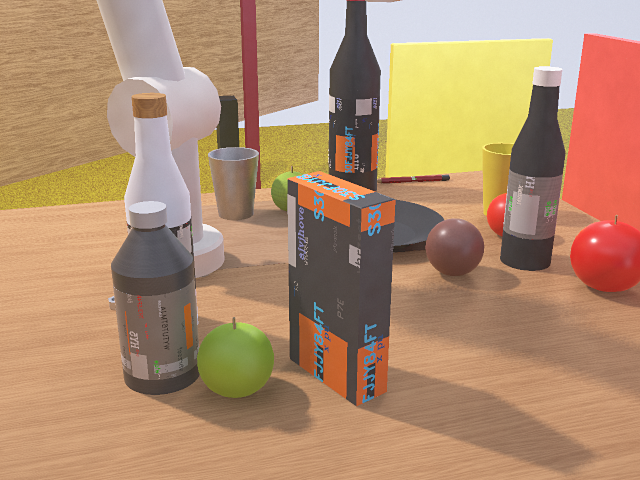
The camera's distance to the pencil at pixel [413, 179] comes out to 1.170 meters.
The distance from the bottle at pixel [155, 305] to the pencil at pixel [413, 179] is 0.668 meters.
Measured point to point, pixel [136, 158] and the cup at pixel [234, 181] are 0.329 meters apart.
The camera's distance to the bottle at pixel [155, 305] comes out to 0.584 meters.
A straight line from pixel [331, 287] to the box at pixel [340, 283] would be 0.014 meters long.
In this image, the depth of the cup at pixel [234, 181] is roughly 0.980 meters.
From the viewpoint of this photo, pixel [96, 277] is 0.833 meters away.
